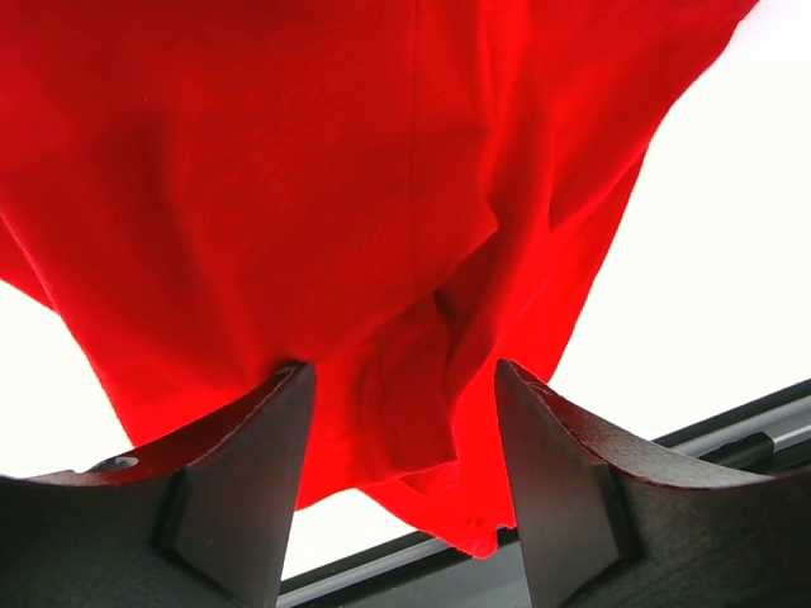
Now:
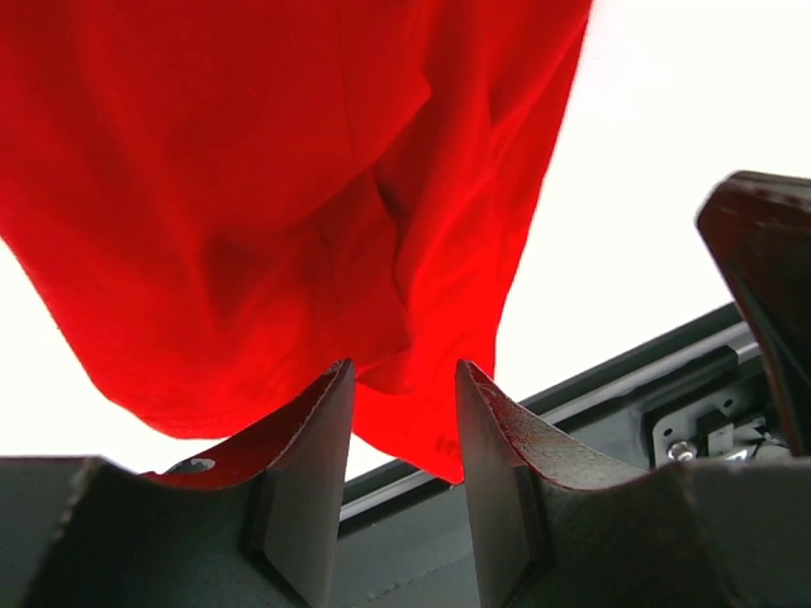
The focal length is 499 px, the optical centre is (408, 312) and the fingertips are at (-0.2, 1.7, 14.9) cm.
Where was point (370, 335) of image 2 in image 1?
[416, 435]
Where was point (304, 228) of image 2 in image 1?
[363, 344]
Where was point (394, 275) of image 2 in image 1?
[444, 381]
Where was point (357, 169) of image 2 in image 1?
[418, 295]
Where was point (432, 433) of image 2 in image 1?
[464, 513]
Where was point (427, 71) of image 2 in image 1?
[493, 202]
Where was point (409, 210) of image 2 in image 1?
[464, 317]
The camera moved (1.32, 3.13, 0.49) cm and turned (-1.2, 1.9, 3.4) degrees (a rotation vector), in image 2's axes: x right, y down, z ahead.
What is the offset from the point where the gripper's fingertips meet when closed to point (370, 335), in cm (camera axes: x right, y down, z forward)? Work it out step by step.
In image 1: (416, 435)
Lens distortion: small
Corrected for the turn = (416, 435) rotated by (1.2, -1.9, -3.4) degrees = (406, 424)
Disparity in y = 424 - 335 = 89 px
Pixels from centre = 424 - 312 = 112 px
Depth = (focal length * move down - pixels from centre * move ahead) / disparity = (499 * 3.13 - 112 * 0.49) / 89 = (1561.87 - 54.88) / 89 = 1506.99 / 89 = 16.9 cm
Right of the camera = (x - centre x) * depth / focal length = (370 - 408) * 16.9 / 499 = -1.3 cm
Down from the camera = (y - centre y) * depth / focal length = (335 - 312) * 16.9 / 499 = 0.8 cm
Offset = (right, down, depth) - fingertips = (-1.3, 0.8, 16.9) - (-0.2, 1.7, 14.9) = (-1.1, -0.9, 2.0) cm
Would the fingertips close on that exact spot? no
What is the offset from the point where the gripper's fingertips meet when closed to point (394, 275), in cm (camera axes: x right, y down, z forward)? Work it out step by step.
In image 1: (444, 381)
Lens distortion: small
Corrected for the turn = (444, 381) rotated by (1.2, -1.9, -3.4) degrees = (431, 369)
Disparity in y = 369 - 275 = 94 px
Pixels from centre = 369 - 312 = 57 px
Depth = (focal length * move down - pixels from centre * move ahead) / disparity = (499 * 3.13 - 57 * 0.49) / 94 = (1561.87 - 27.93) / 94 = 1533.94 / 94 = 16.3 cm
Right of the camera = (x - centre x) * depth / focal length = (394 - 408) * 16.3 / 499 = -0.5 cm
Down from the camera = (y - centre y) * depth / focal length = (275 - 312) * 16.3 / 499 = -1.2 cm
Offset = (right, down, depth) - fingertips = (-0.5, -1.2, 16.3) - (-0.2, 1.7, 14.9) = (-0.3, -2.9, 1.4) cm
Would the fingertips close on that exact spot? no
